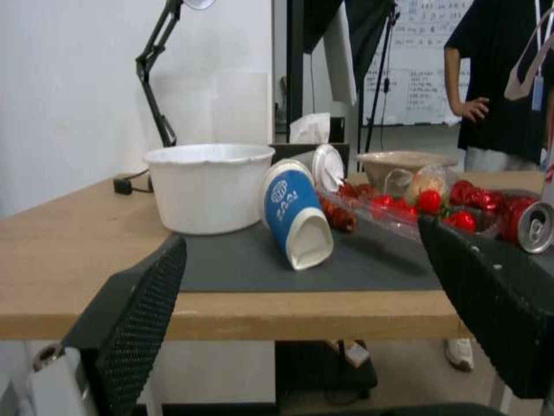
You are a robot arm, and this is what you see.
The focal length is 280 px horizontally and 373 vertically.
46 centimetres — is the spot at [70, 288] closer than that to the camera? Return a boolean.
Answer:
true
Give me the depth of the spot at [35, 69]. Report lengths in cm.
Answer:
approximately 81.9 centimetres
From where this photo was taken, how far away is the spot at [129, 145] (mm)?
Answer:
approximately 869 millimetres
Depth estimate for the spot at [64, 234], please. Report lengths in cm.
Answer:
approximately 44.5 centimetres
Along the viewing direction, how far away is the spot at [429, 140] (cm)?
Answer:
approximately 289.3 centimetres
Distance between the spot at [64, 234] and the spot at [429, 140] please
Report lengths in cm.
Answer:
approximately 317.2 centimetres
